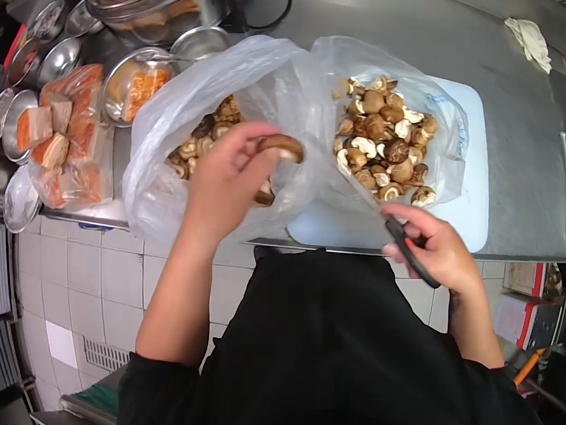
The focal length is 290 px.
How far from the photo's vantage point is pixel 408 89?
0.470 meters

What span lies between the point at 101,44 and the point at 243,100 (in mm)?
626

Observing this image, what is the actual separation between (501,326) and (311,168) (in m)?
1.702

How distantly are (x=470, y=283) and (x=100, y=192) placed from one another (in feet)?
2.050

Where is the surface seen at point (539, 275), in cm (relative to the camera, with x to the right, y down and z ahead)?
(131.6, 32.5, 101.9)

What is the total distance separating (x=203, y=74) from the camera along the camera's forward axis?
285 millimetres

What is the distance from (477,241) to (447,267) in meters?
0.267

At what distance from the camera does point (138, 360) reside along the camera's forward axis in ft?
0.981

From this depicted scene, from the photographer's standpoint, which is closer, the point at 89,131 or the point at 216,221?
the point at 216,221

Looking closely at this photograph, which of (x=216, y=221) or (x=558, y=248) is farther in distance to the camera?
(x=558, y=248)

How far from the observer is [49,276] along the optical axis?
4.953 ft

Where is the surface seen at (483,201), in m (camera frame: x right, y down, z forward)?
(0.392, -0.021, 0.468)

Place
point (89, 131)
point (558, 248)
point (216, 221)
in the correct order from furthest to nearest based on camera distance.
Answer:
1. point (558, 248)
2. point (89, 131)
3. point (216, 221)

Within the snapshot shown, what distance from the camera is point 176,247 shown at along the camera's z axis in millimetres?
285

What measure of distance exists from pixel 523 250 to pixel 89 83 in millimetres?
1007

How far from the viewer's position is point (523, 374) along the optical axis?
1042 mm

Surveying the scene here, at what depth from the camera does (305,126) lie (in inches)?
14.23

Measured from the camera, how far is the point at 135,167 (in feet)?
0.951

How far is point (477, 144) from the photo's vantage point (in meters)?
0.465

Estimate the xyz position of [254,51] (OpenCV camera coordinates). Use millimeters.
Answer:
(-32, -182, 291)

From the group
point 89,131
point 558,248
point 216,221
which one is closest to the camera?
point 216,221

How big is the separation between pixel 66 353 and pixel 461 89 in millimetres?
2558
